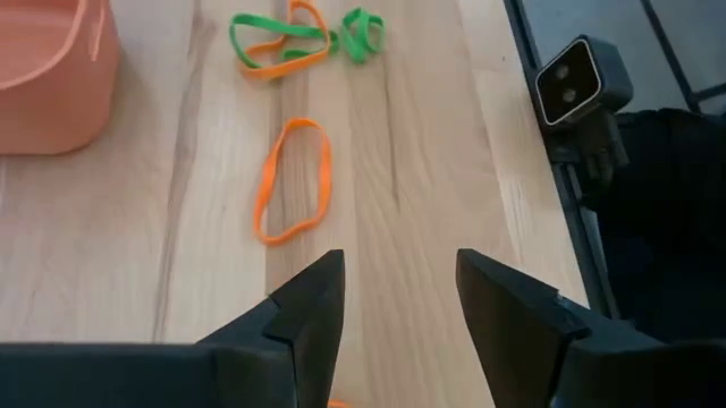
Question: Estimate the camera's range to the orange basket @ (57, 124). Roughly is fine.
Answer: 15 centimeters

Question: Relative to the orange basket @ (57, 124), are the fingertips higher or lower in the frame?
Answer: lower

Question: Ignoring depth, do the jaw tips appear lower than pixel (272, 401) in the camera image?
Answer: no

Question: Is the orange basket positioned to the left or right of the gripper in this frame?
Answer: left

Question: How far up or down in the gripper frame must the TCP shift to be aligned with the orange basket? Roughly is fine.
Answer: 4 centimeters up

